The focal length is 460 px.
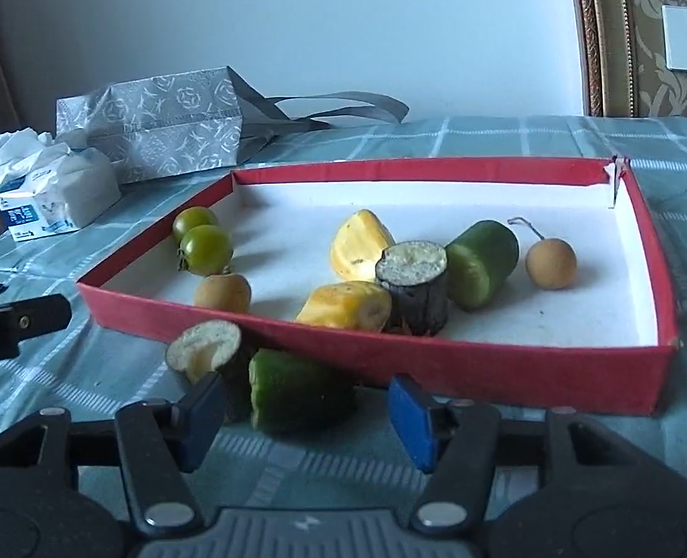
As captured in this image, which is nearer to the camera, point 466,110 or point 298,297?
point 298,297

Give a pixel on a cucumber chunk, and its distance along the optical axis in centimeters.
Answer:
[480, 264], 21.0 centimeters

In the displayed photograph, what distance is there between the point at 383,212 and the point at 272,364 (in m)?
0.186

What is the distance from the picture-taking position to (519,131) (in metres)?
0.458

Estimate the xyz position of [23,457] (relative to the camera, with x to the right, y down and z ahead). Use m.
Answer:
(-0.059, 0.034, 0.067)

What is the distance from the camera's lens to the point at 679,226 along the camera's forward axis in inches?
9.83

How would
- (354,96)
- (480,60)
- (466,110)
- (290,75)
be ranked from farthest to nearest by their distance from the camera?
(290,75) → (466,110) → (480,60) → (354,96)

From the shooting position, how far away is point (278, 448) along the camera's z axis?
0.567 feet

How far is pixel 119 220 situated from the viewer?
0.449m

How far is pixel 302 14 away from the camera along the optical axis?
0.666m

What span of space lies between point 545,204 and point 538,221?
0.024 meters

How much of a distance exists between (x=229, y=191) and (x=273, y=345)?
0.233 meters

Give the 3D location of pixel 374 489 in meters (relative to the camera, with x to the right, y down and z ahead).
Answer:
(0.012, 0.073, 0.150)

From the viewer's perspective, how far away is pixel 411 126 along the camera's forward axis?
53.8 centimetres

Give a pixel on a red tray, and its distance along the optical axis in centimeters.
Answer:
[447,363], 16.2 centimeters

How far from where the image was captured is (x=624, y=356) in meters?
0.134

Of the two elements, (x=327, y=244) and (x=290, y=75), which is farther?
(x=290, y=75)

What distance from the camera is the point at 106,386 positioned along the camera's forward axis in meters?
0.221

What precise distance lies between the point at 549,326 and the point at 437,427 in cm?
13.2
